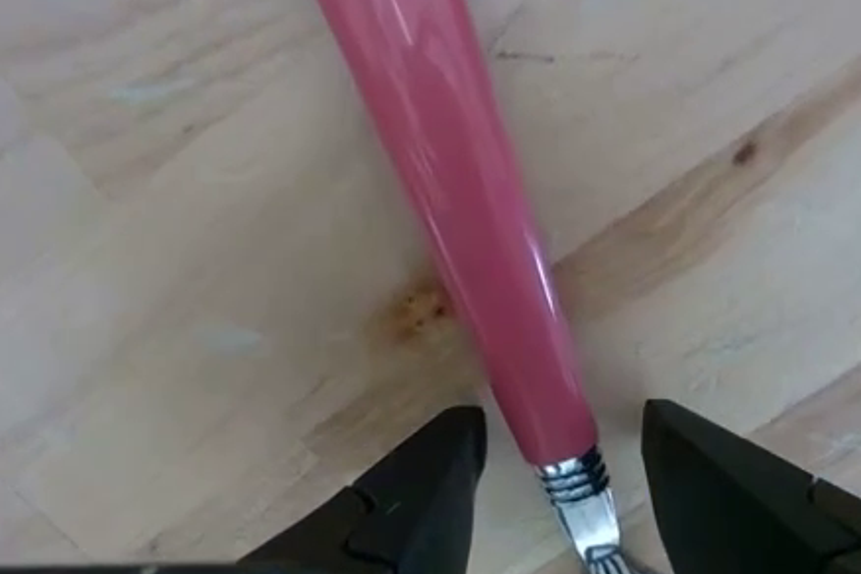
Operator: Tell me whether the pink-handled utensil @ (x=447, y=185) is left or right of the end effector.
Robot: The pink-handled utensil @ (x=447, y=185)? left.
